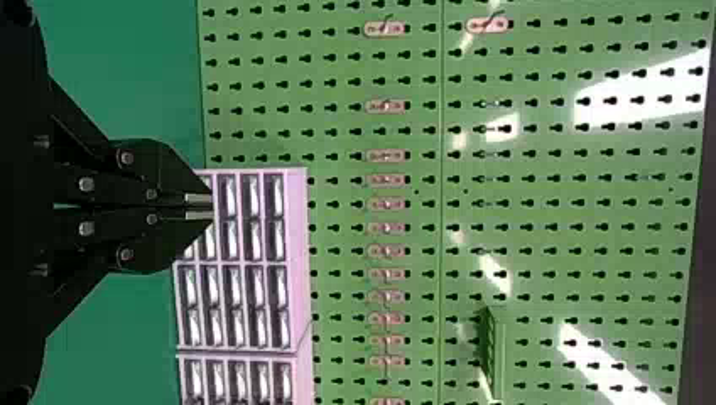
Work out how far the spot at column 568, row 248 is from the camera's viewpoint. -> About 73.9 centimeters.
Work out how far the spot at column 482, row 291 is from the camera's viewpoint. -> 76.3 centimeters.
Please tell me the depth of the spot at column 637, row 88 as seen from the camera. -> 69.2 centimeters from the camera.
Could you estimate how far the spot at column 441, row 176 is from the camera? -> I'd estimate 74.2 centimeters.
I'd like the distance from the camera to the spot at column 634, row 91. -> Roughly 69.3 centimeters.
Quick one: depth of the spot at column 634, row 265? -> Somewhere near 73.2 centimeters.
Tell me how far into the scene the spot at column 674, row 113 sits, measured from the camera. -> 69.3 centimeters.
